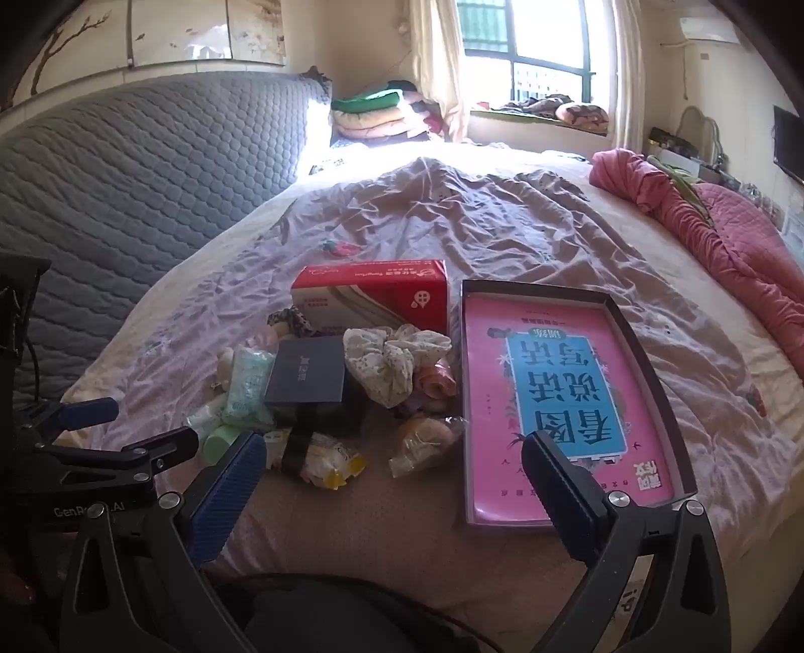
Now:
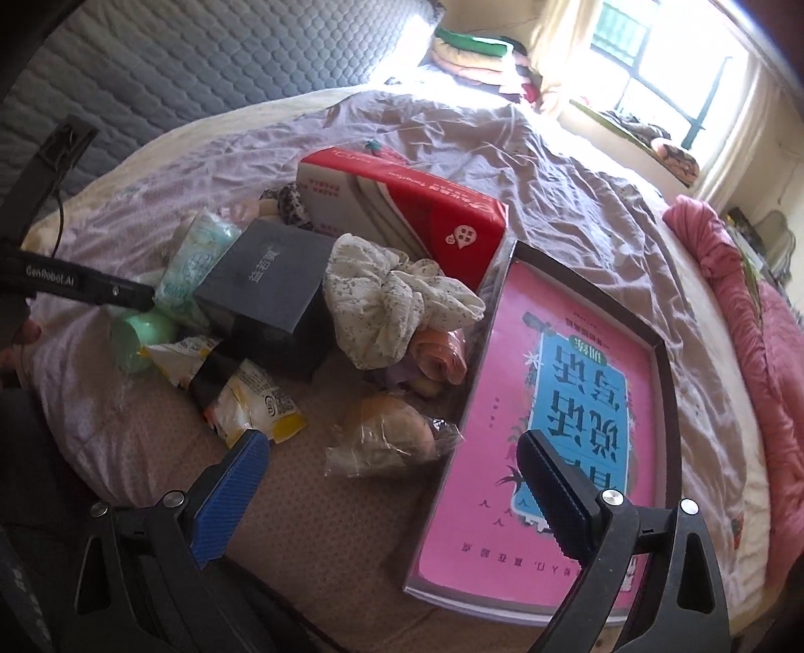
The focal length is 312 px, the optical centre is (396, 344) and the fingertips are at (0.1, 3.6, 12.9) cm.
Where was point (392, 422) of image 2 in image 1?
[421, 430]
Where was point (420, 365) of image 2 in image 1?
[426, 392]
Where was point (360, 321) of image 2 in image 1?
[379, 379]
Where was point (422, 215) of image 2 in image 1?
[389, 296]
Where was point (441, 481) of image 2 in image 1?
[466, 461]
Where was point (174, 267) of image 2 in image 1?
[234, 391]
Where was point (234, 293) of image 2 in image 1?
[292, 391]
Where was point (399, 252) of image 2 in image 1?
[384, 327]
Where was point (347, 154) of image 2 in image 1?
[319, 269]
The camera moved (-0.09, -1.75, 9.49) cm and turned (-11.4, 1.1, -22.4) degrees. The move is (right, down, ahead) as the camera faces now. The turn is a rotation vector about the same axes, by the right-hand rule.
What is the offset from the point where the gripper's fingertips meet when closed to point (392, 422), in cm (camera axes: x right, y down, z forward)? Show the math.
Match in image 1: (421, 430)
Lens distortion: small
Corrected for the turn = (421, 430) rotated by (11.4, -1.1, 22.4) degrees = (393, 369)
Parallax in y = 369 - 422 = -53 px
Pixels from centre = 369 - 344 = 25 px
Depth = (focal length * move down - pixels from centre * move ahead) / parallax = (312 * (-1.75) - 25 * 9.49) / (-53) = (-546 - 237.25) / (-53) = -783.25 / (-53) = 14.8 cm
Right of the camera = (x - centre x) * depth / focal length = (392 - 396) * 14.8 / 312 = -0.2 cm
Down from the camera = (y - centre y) * depth / focal length = (422 - 344) * 14.8 / 312 = 3.7 cm
Offset = (right, down, depth) - fingertips = (-0.2, 3.7, 14.8) - (0.1, 3.6, 12.9) = (-0.3, 0.1, 1.9) cm
Would closing now pinch that exact spot? no
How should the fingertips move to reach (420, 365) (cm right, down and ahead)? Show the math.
Match in image 1: (426, 392)
Lens distortion: small
Corrected for the turn = (426, 392) rotated by (11.4, -1.1, 22.4) degrees = (411, 338)
Parallax in y = 338 - 365 = -27 px
Pixels from centre = 338 - 344 = -6 px
Depth = (focal length * move down - pixels from centre * move ahead) / parallax = (312 * (-1.75) - (-6) * 9.49) / (-27) = (-546 - (-56.94)) / (-27) = -489.06 / (-27) = 18.1 cm
Right of the camera = (x - centre x) * depth / focal length = (420 - 396) * 18.1 / 312 = 1.4 cm
Down from the camera = (y - centre y) * depth / focal length = (365 - 344) * 18.1 / 312 = 1.2 cm
Offset = (right, down, depth) - fingertips = (1.4, 1.2, 18.1) - (0.1, 3.6, 12.9) = (1.3, -2.4, 5.2) cm
Would closing now pinch that exact spot? no
